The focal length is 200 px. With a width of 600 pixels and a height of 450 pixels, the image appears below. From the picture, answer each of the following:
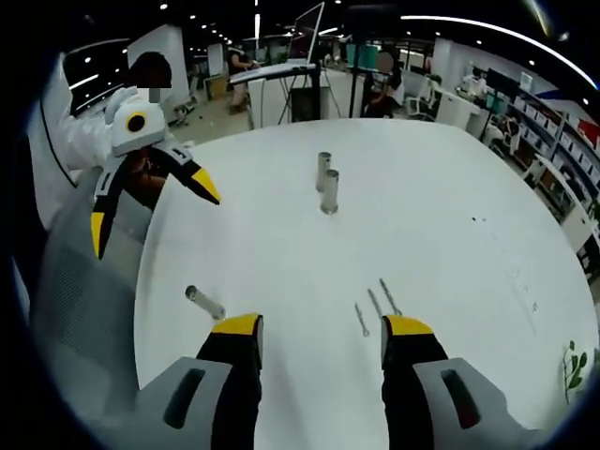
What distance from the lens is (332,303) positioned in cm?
20.4

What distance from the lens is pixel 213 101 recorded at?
153.46 inches

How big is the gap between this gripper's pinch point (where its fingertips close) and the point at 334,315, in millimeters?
78

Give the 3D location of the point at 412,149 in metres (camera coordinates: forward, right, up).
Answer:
(0.445, 0.260, 0.209)

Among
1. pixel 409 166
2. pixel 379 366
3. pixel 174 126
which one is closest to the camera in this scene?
pixel 379 366

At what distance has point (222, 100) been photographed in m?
3.83

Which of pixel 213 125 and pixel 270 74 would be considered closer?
pixel 270 74

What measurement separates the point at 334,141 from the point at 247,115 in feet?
10.04

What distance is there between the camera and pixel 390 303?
201 mm

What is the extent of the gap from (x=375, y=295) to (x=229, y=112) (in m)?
3.91

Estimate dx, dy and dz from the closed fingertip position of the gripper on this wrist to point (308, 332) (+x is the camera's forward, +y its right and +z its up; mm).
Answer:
(58, -7, -42)

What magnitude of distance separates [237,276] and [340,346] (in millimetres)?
142

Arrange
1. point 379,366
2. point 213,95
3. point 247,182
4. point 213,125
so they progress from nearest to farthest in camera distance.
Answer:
point 379,366, point 247,182, point 213,125, point 213,95

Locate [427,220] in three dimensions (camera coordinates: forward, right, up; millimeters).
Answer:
(283, 186, 14)

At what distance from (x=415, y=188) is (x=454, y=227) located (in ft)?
0.34

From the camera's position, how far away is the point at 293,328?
0.610ft

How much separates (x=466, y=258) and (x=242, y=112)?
12.076 ft

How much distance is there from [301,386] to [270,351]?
0.05 metres

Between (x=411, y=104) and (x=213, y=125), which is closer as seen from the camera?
(x=411, y=104)

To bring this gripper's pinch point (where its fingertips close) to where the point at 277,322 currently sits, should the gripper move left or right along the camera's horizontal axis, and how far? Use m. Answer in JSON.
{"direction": "left", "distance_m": 0.041}

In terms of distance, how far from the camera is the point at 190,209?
300 mm

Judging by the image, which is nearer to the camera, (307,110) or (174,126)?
(307,110)

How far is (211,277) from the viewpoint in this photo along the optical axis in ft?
0.73

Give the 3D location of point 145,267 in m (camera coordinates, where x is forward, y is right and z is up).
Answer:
(0.222, -0.254, -0.058)

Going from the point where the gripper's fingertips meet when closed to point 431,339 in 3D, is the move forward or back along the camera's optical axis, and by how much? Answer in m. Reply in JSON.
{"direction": "back", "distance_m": 0.057}

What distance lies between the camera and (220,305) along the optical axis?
197mm

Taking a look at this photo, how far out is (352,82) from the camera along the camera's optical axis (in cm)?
142.0
